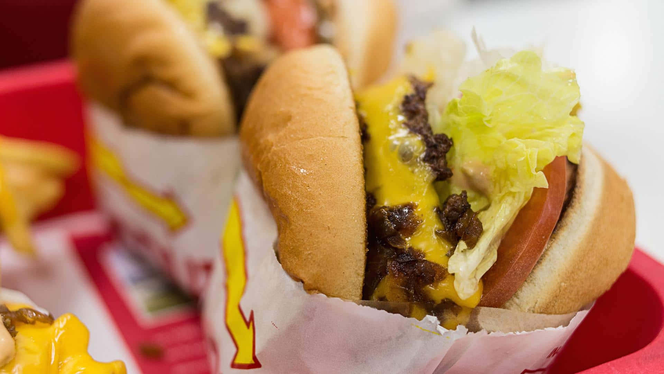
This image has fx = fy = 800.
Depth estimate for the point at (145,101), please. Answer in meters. 0.334 m.
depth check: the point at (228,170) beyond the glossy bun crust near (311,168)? Yes.
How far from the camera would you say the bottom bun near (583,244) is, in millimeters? 234 mm.
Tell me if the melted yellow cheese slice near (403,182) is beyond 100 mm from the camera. Yes.
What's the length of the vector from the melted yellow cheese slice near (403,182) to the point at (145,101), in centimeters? 14.2 cm.
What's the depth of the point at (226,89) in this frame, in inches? 13.3 in.
